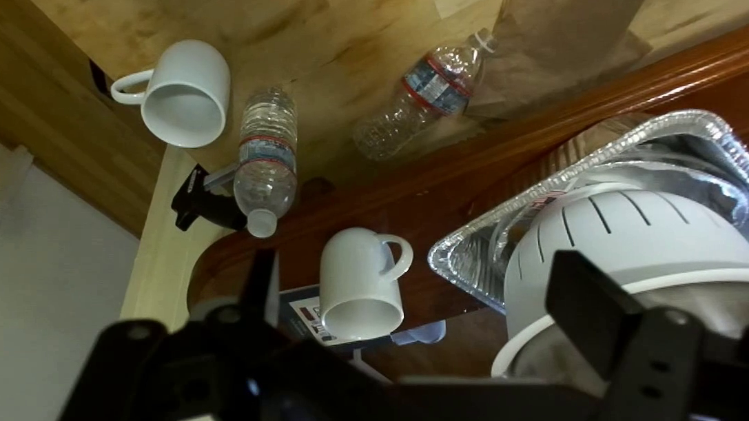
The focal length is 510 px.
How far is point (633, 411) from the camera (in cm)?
7.8
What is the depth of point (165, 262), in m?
0.94
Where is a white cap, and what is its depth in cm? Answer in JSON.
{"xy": [261, 217], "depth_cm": 47.8}
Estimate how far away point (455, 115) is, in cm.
62.7
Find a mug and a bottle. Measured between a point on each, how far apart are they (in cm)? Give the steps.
Mug: at (182, 100), depth ≈ 54.6 cm
Bottle: at (436, 86), depth ≈ 54.1 cm
Gap across the image ≈ 27.4 cm
Depth gap = 54.6 - 54.1 = 0.5 cm
Total distance = sqrt(gap across the image^2 + depth gap^2) = sqrt(27.4^2 + 0.5^2) = 27.4 cm
